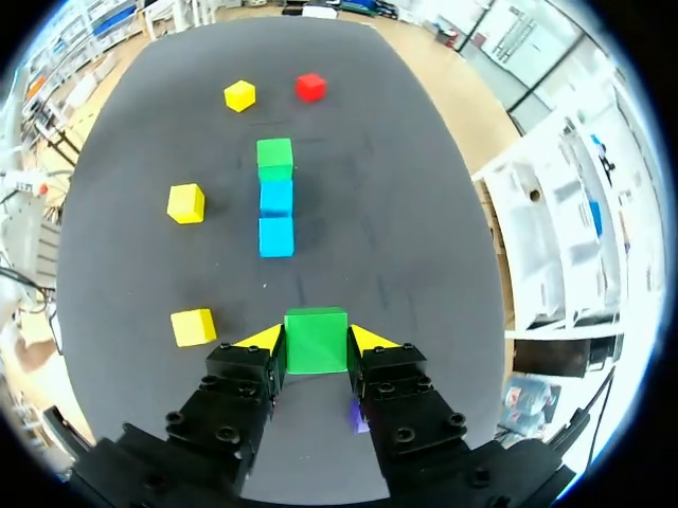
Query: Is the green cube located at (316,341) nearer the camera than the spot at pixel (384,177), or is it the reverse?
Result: Closer: the green cube located at (316,341)
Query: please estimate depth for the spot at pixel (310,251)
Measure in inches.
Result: It's roughly 8.8 in from the lens.
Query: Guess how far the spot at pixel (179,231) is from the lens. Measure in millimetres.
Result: The spot at pixel (179,231) sits about 202 mm away.
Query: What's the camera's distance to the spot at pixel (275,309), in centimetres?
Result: I'd estimate 20.4 cm.
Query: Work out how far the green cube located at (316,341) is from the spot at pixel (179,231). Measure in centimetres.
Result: 19.4 cm or so.
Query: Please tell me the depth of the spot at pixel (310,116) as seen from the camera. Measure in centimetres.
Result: Around 26.6 cm.
